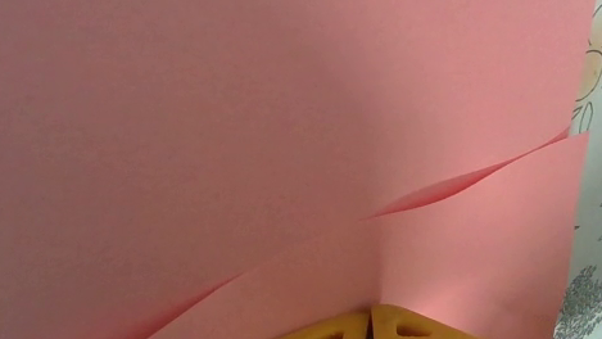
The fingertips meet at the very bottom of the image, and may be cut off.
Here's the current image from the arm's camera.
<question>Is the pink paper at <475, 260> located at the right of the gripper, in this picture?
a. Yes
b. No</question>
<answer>a.</answer>
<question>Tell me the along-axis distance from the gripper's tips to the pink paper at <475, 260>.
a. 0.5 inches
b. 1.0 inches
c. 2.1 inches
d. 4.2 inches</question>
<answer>a.</answer>
